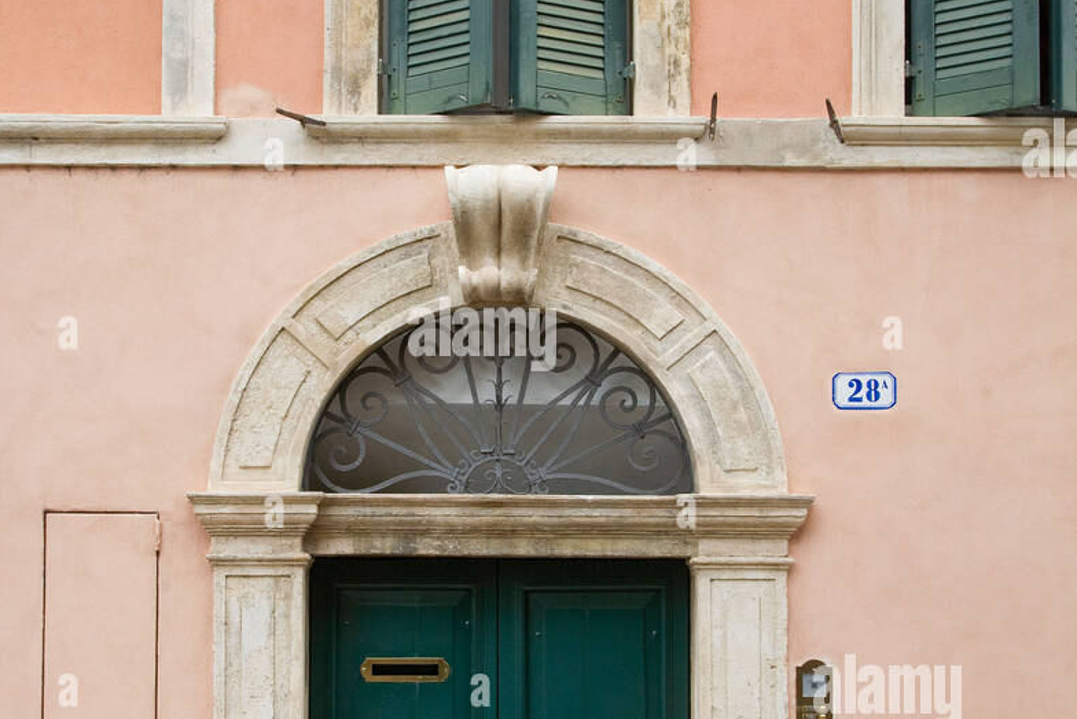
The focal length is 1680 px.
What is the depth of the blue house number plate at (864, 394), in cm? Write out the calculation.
Opposite edges: (831, 392), (897, 391)
Physical span ≈ 25.3 cm
Span in pixels = √((897 - 831)² + (392 - 391)²) = 66 px
Distance from the camera = focal length · physical span / span in pixels = 1680 · 25.3 / 66 = 644.0 cm
